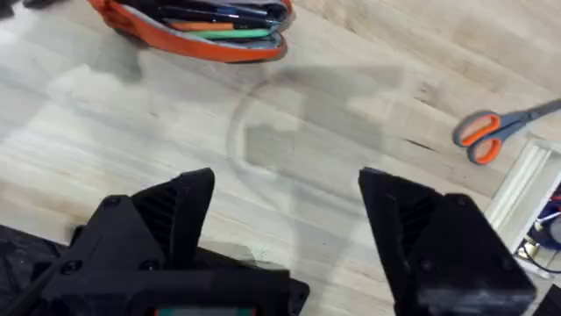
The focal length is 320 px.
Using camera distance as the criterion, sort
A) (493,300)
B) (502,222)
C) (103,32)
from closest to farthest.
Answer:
(493,300)
(103,32)
(502,222)

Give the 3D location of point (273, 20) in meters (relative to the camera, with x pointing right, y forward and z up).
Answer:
(-0.014, 0.397, 0.164)

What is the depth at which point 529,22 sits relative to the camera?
1.478 feet

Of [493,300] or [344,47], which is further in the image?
[344,47]

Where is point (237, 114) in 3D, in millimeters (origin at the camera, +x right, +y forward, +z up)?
(-66, 456, 55)

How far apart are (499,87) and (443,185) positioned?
0.164 m

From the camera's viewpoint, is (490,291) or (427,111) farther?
(427,111)

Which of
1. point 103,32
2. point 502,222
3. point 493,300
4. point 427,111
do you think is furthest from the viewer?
point 502,222

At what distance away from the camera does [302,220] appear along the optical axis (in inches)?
19.62

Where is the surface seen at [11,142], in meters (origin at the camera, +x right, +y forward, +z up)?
(-0.378, 0.443, 0.015)

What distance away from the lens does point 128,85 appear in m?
0.438

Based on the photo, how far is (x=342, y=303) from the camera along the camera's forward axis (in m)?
0.537

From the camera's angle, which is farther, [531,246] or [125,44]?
[531,246]

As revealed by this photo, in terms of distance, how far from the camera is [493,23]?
44.8 cm

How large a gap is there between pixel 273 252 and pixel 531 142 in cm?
43.1

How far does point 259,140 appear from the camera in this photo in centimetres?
46.6

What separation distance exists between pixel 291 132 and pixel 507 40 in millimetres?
334

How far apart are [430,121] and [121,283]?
1.541 ft

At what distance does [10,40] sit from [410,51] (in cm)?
53.4

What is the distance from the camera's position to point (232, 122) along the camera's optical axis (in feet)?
1.501

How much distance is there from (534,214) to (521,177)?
0.057m

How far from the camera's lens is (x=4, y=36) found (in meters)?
0.415

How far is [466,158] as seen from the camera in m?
0.491
